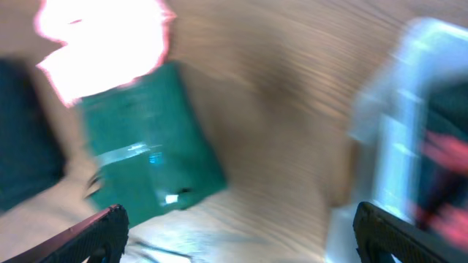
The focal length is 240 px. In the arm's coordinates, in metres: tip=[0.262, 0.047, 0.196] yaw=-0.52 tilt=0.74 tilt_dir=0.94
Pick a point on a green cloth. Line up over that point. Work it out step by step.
Green cloth: pixel (139, 115)
Where the gripper would land: (217, 205)
Error right in the image ≈ -0.091 m
Error up in the image ≈ 0.095 m
Image right, in the arm's axes = (cos(yaw), sin(yaw)) = (cos(-0.52), sin(-0.52)) = (0.868, -0.497)
Image up, in the arm's axes = (-sin(yaw), cos(yaw)) = (0.497, 0.868)
Move = error right * image right + error up * image up = -0.091 * (0.868, -0.497) + 0.095 * (0.497, 0.868) = (-0.032, 0.128) m
Goal = tip + move = (0.262, 0.047) + (-0.032, 0.128) = (0.230, 0.175) m
Distance to move = sqrt((-0.032)^2 + 0.128^2) = 0.132 m
Already lined up (within 0.02 m)? 0.132 >= 0.02, so no
